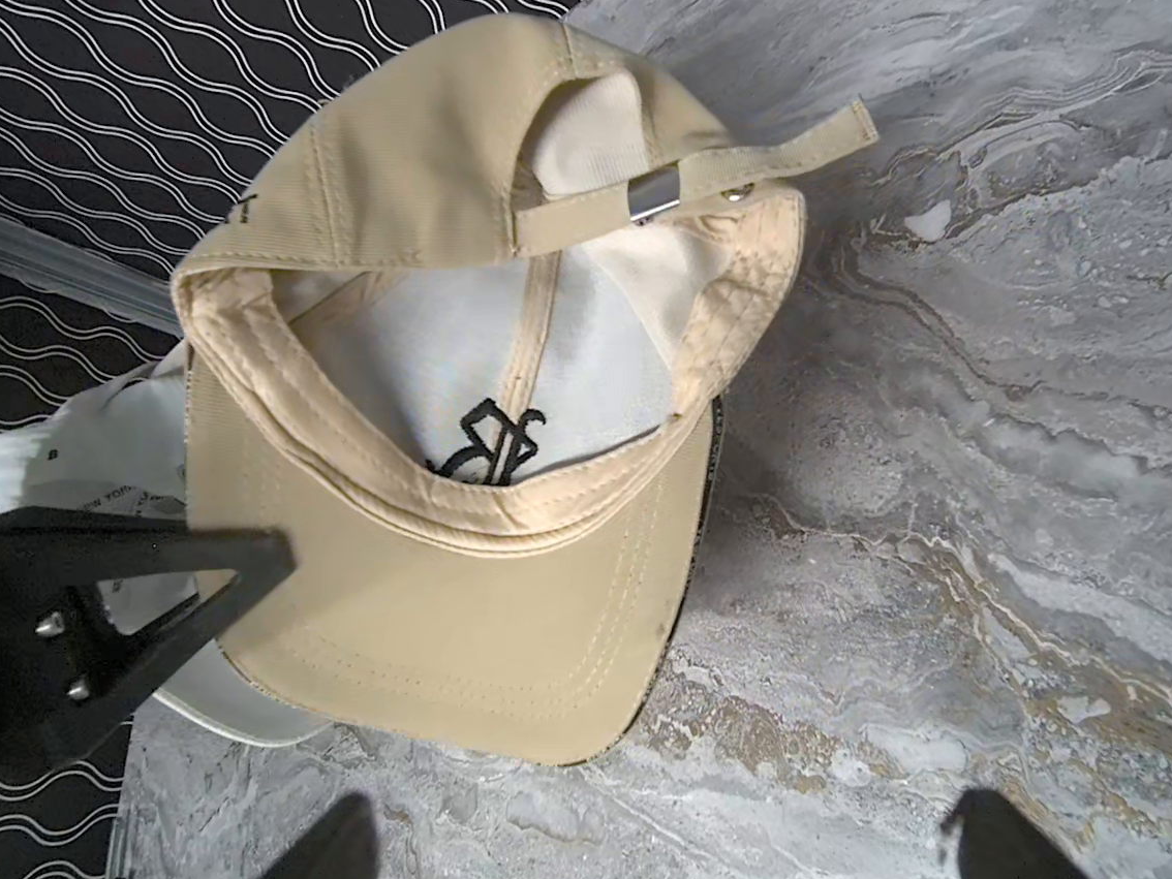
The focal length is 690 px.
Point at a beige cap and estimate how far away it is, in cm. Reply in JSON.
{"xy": [481, 294], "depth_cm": 28.5}
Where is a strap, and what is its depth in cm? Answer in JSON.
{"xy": [721, 170], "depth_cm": 22.5}
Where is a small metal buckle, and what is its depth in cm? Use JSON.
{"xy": [653, 191], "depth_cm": 23.1}
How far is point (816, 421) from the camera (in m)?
0.341
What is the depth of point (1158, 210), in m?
0.279
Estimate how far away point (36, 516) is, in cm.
22.3
